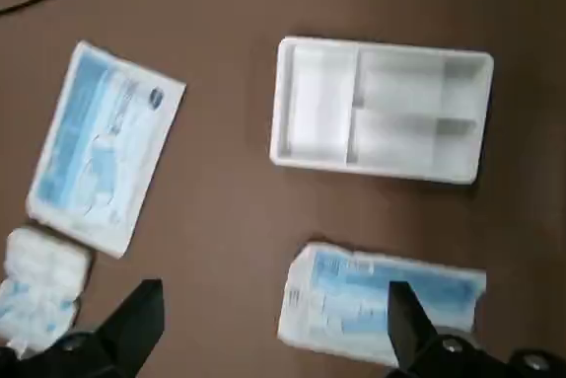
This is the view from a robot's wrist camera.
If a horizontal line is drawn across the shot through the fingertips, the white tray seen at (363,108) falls above it.
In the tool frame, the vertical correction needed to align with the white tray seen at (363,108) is 8 centimetres up.
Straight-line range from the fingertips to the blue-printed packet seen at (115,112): 41 centimetres.
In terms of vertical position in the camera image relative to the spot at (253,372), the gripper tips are further up.
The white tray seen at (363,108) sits 34 centimetres from the gripper's fingertips.
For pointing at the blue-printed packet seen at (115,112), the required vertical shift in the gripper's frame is up.
